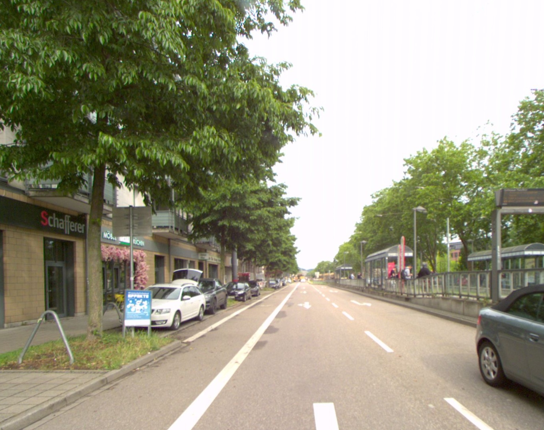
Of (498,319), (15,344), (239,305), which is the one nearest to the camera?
(498,319)

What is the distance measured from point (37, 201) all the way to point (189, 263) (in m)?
16.8

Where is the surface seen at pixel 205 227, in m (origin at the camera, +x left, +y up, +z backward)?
(4.15, -0.91, -24.29)

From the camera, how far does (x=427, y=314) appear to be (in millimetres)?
13139

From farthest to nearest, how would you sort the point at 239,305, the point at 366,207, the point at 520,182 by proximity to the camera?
the point at 366,207 > the point at 520,182 > the point at 239,305

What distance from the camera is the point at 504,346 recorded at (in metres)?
4.07

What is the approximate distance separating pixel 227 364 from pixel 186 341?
3.59 meters

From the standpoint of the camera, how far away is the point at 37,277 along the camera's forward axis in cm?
1281

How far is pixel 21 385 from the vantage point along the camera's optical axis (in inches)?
225

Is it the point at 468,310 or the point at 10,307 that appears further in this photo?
the point at 10,307

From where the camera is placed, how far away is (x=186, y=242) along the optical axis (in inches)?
1126

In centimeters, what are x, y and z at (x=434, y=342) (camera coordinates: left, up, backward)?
(-405, -310, -832)

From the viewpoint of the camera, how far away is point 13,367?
6.57 m

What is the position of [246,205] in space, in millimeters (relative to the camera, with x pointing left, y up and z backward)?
(1292, 433, -20790)

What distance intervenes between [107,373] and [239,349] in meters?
3.23

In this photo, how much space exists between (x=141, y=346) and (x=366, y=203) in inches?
2226

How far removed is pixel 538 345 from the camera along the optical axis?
3.48 m

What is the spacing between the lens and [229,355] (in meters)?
8.06

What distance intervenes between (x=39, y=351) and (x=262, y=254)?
30216mm

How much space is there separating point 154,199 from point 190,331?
534 centimetres

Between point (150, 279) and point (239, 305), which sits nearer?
point (150, 279)

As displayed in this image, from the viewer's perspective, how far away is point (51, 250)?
52.3ft

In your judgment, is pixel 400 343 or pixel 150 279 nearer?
pixel 400 343
